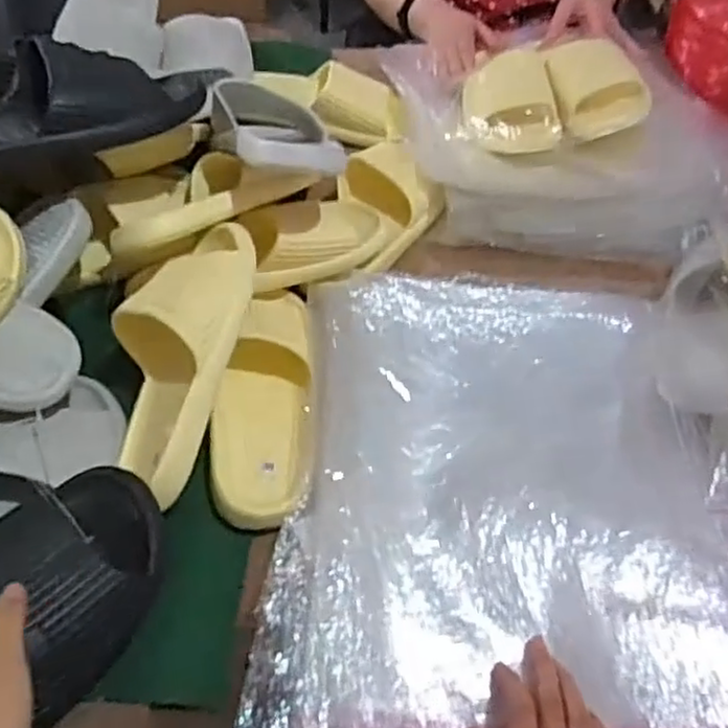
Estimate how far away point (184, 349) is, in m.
0.550
